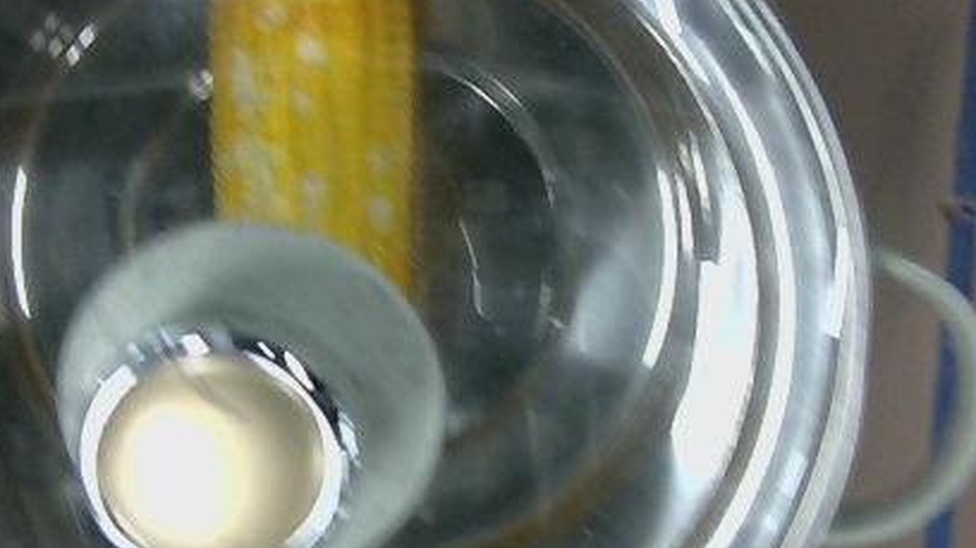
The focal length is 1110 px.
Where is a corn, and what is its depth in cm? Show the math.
Position in the image: (314, 44)
Edge pixels: (214, 111), (415, 111)
Span in pixels = 415 - 214 = 201 px
Real span ≈ 4.9 cm
Depth = focal length · real span / span in pixels = 1110 · 4.9 / 201 = 27.1 cm
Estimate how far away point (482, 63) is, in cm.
31.6
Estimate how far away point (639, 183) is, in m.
0.316
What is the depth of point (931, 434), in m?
0.377
